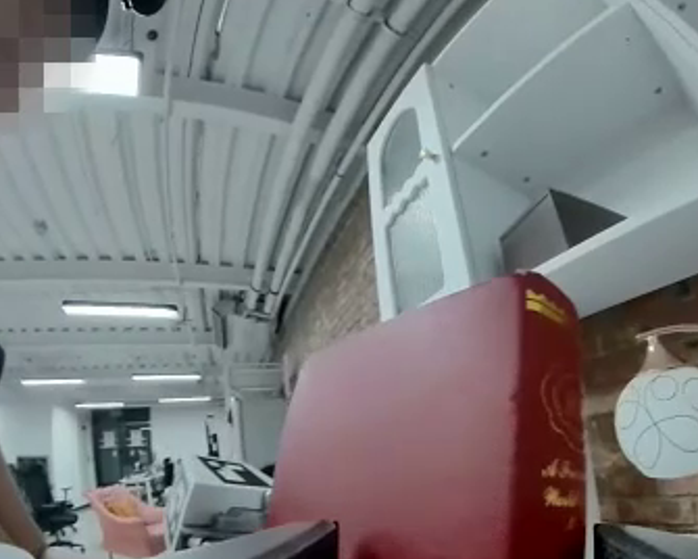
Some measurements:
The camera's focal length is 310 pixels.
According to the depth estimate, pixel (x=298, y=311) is 322.3 cm from the camera.
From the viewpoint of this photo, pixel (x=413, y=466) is 9.7 cm away.
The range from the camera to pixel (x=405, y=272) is 65.9 cm.
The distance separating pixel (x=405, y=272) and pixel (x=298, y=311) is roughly 265.4 cm.
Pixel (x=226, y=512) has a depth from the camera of 18.5 cm.
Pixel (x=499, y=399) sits 8.5 cm from the camera.
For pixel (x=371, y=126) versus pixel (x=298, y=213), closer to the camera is pixel (x=371, y=126).
